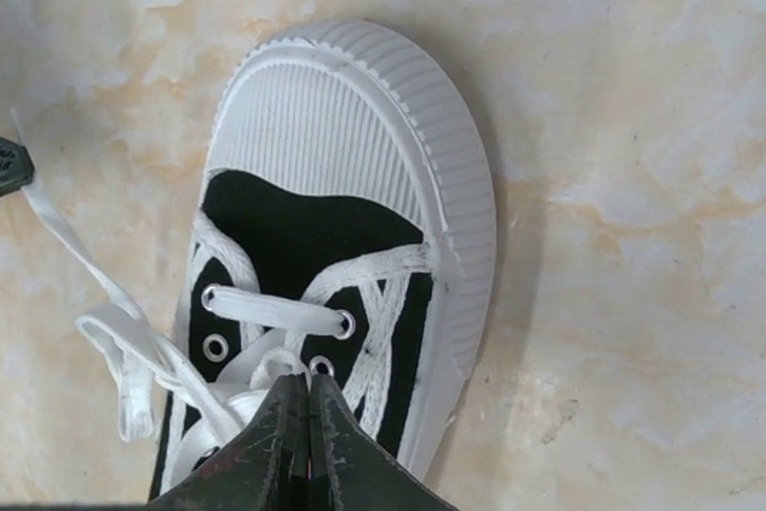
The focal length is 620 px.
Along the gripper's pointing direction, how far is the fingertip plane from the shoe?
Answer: 3.8 cm
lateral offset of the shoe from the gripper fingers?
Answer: 0.8 cm to the right
